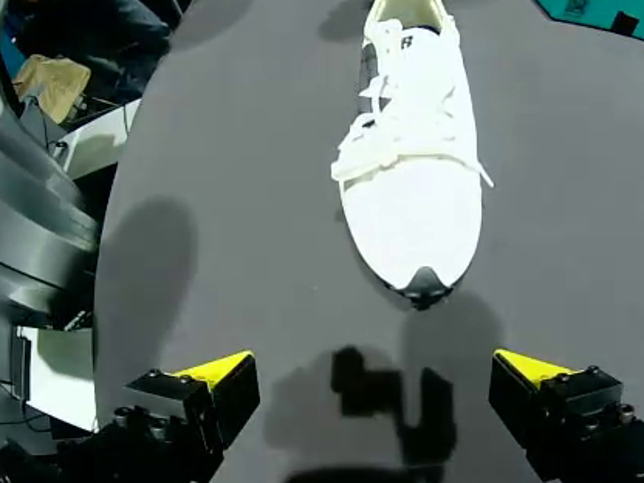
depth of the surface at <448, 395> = 205 mm.
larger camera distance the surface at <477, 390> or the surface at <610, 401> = The surface at <477, 390>.
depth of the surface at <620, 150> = 232 mm.
